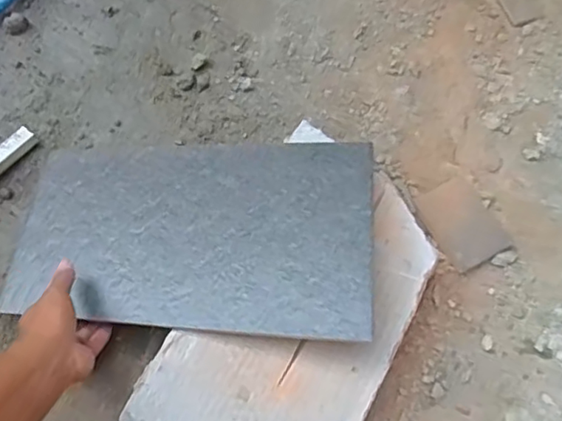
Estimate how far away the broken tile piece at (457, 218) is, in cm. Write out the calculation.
Edges: (438, 186), (487, 260)
Real span ≈ 10.4 cm
Apparent span = sqrt((487 - 438)^2 + (260 - 186)^2) = 89 px
Focal length ≈ 570 px
Distance from the camera = focal length * real span / apparent span = 570 * 10.4 / 89 = 66.6 cm
